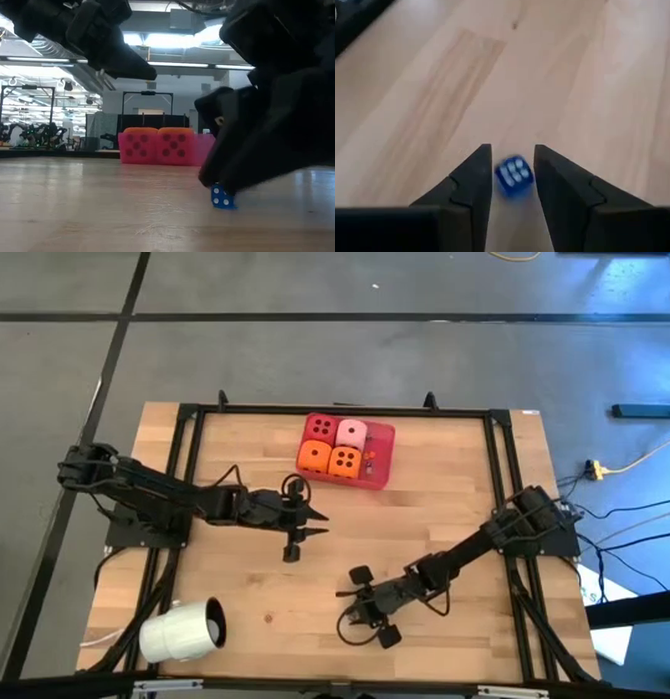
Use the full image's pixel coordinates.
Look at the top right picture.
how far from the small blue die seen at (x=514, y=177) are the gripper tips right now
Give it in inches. roughly 0.4in
